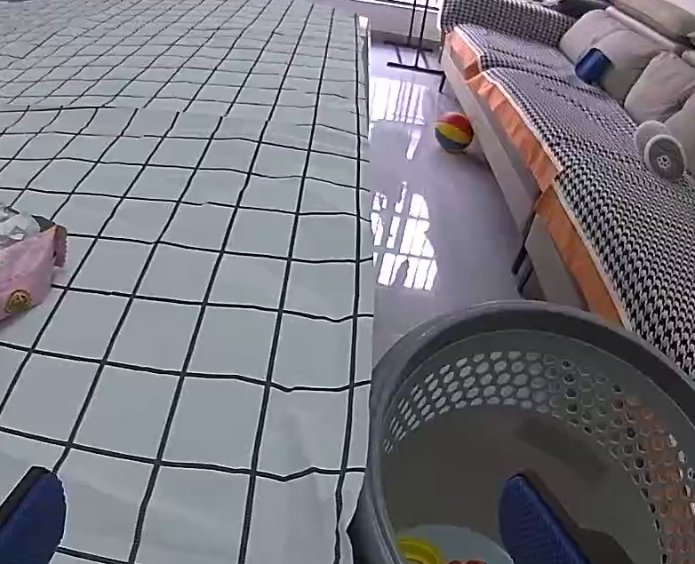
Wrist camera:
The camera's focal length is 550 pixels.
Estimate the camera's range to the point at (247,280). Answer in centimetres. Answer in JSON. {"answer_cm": 29.1}
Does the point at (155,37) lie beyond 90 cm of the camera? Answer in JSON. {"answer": false}
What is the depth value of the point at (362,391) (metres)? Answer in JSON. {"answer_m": 0.233}
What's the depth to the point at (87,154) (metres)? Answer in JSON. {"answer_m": 0.380}
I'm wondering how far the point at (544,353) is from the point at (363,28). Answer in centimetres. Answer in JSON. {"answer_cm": 63.4}
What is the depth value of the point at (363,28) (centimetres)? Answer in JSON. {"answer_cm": 80.2}
